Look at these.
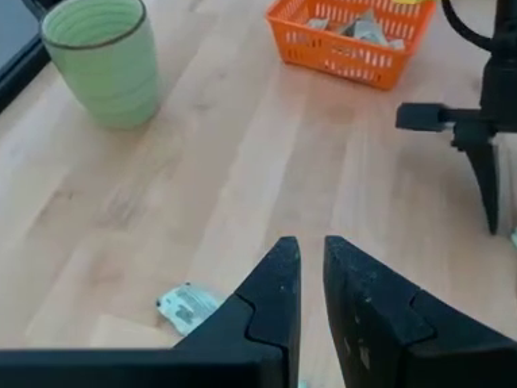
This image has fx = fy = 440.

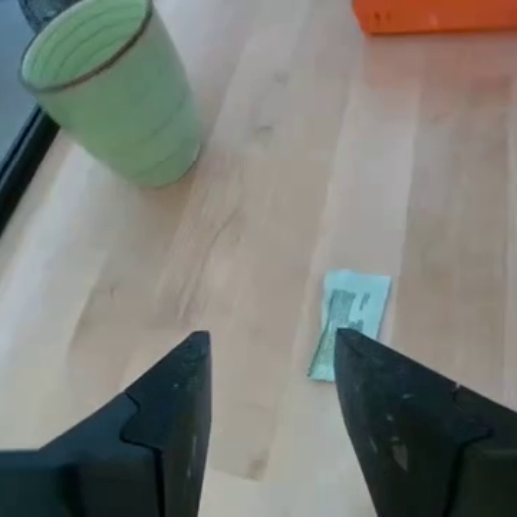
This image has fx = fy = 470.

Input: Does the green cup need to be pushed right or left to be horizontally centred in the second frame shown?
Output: right
